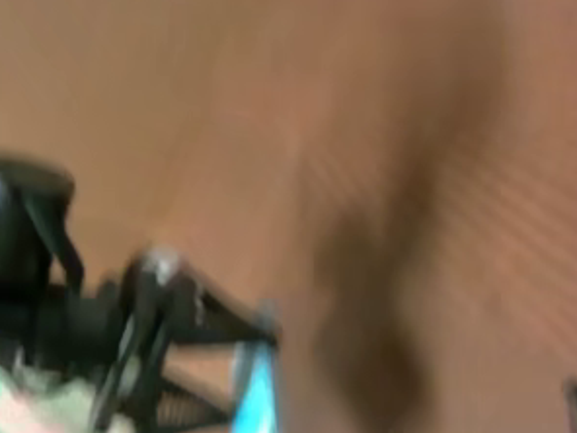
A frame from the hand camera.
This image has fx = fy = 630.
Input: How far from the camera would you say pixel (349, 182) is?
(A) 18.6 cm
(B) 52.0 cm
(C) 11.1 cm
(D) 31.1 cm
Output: B
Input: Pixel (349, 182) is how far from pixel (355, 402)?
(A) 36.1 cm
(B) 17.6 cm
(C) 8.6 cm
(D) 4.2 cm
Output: B
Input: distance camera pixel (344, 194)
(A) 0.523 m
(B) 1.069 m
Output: A
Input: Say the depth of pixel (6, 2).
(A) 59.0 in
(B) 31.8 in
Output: B
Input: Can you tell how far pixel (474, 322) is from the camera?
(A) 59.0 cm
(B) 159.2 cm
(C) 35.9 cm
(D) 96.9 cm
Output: C
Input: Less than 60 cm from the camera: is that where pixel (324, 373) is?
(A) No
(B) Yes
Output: B
